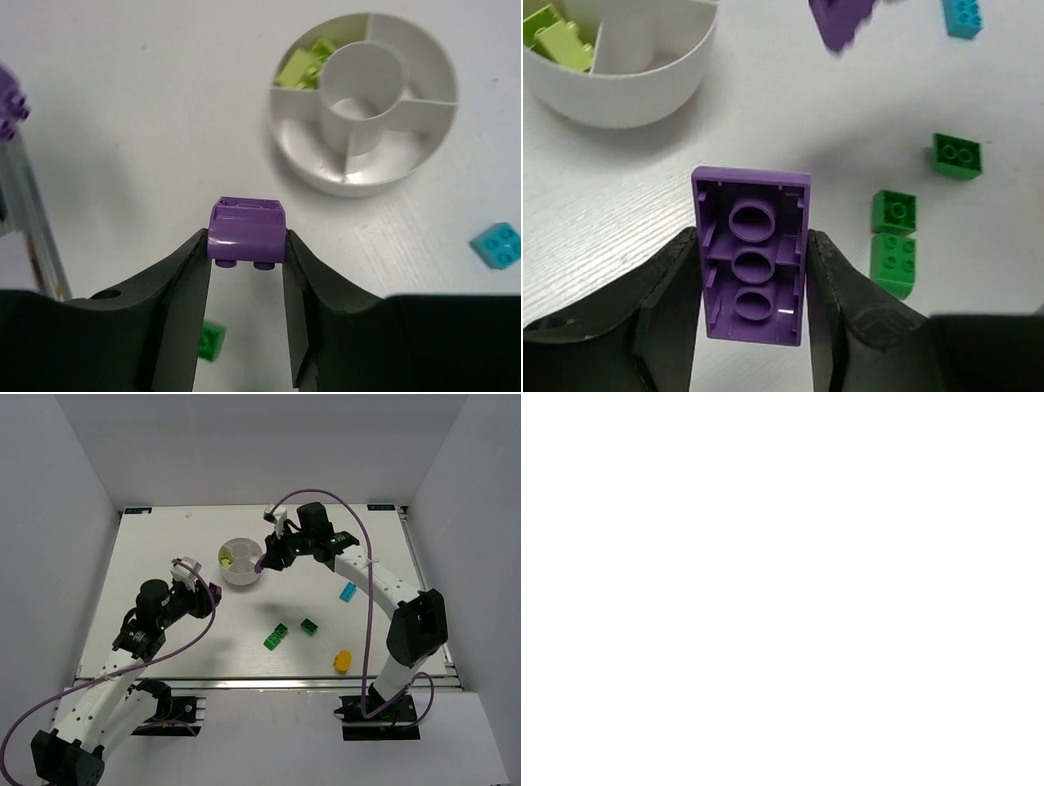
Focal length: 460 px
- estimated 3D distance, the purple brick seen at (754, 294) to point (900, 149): 314 mm
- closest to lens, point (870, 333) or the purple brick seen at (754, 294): point (870, 333)
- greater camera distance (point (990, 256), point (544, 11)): point (990, 256)
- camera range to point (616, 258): 335 mm
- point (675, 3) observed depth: 316 mm
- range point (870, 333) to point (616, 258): 300 mm
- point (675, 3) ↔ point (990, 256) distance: 339 mm
